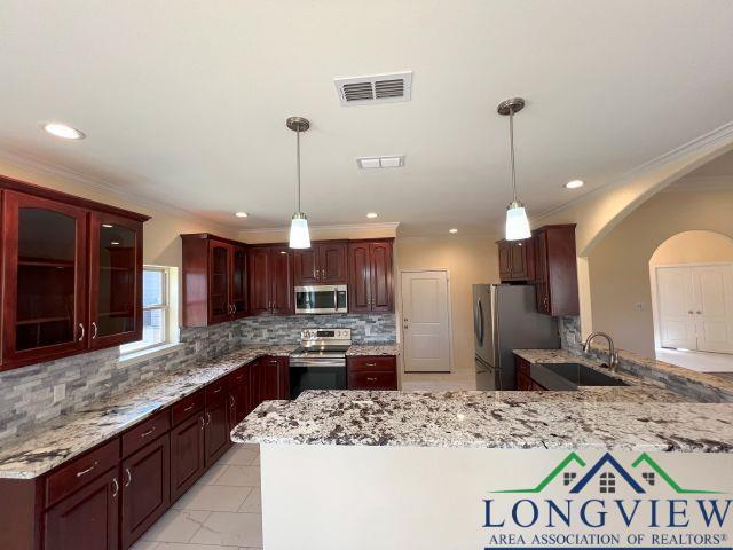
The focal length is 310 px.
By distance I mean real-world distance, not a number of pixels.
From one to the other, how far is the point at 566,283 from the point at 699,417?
218 centimetres

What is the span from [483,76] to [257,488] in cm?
327

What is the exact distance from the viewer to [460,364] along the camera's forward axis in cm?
574

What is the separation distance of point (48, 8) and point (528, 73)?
164 cm

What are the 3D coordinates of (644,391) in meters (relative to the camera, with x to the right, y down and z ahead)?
(1.98, 0.83, 2.22)

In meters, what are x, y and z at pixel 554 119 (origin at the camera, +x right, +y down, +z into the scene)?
(1.00, -0.82, 1.65)

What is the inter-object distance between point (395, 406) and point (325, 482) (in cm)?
45

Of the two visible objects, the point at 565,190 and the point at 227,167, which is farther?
the point at 565,190

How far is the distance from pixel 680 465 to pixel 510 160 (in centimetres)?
184

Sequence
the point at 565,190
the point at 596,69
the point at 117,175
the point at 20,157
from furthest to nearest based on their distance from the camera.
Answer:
the point at 565,190 > the point at 117,175 > the point at 20,157 > the point at 596,69

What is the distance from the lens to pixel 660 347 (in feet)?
21.7

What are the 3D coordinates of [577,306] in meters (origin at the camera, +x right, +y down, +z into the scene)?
(2.23, 0.33, 3.28)

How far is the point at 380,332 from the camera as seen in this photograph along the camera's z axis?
172 inches

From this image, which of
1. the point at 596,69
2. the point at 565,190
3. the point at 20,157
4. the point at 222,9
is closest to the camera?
the point at 222,9

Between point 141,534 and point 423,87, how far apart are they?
3128 millimetres

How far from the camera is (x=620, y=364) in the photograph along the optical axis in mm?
2775

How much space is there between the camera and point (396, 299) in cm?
431

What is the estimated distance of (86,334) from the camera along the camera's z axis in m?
1.97

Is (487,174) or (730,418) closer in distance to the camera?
(730,418)

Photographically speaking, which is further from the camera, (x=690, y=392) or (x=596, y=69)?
(x=690, y=392)

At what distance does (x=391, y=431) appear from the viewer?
4.04ft

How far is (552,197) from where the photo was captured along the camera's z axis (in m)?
3.17

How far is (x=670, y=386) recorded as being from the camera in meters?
2.25
